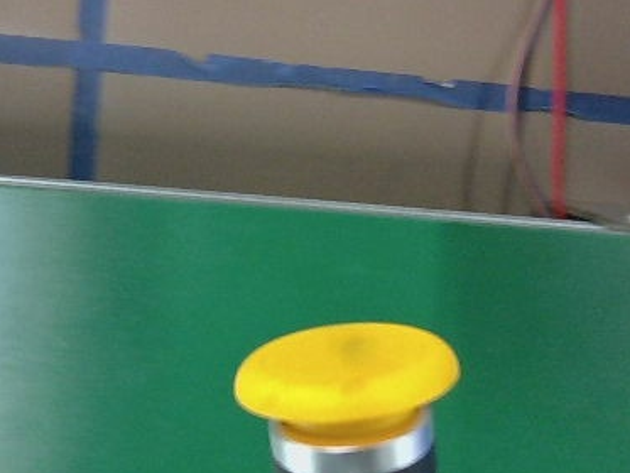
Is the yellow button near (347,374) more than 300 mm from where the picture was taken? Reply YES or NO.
NO
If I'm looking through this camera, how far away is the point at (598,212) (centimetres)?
Roughly 30.2 cm.
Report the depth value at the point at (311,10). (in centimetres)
About 28.8 cm.
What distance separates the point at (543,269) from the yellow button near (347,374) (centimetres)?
roughly 10.8 cm
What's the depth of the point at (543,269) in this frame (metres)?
About 0.233 m from the camera.
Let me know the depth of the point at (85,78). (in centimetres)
Roughly 28.8 cm from the viewpoint.
